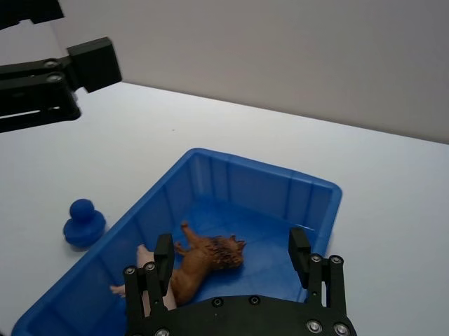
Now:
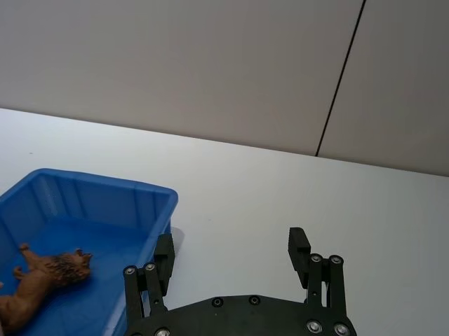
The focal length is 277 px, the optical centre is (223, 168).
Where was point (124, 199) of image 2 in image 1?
[277, 188]
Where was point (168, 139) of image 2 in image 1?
[304, 122]
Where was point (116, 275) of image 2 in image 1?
[265, 267]
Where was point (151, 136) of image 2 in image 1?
[285, 118]
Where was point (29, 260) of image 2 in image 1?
[189, 237]
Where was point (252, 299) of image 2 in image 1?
on the gripper
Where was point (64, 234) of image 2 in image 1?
[211, 214]
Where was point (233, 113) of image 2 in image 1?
[388, 94]
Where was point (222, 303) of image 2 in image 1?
on the gripper
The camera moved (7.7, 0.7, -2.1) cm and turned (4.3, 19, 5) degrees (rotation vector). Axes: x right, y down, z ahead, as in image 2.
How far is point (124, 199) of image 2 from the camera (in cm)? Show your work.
Match in image 1: (277, 188)
Lens distortion: small
Without the rotation = (277, 188) rotated by (-4.3, -19, -5) degrees = (187, 208)
Parallax in x = 187 - 124 = 63 px
Pixels from centre = 187 - 223 = -36 px
Depth = (focal length * move right - pixels from centre * move ahead) / parallax = (277 * 7.7 - (-36) * (-2.1)) / 63 = (2132.9 - 75.6) / 63 = 2057.3 / 63 = 32.7 cm
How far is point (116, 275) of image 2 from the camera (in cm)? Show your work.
Match in image 1: (265, 267)
Lens distortion: small
Without the rotation = (265, 267) rotated by (-4.3, -19, -5) degrees = (182, 291)
Parallax in x = 182 - 116 = 66 px
Pixels from centre = 182 - 223 = -41 px
Depth = (focal length * move right - pixels from centre * move ahead) / parallax = (277 * 7.7 - (-41) * (-2.1)) / 66 = (2132.9 - 86.1) / 66 = 2046.8 / 66 = 31.0 cm
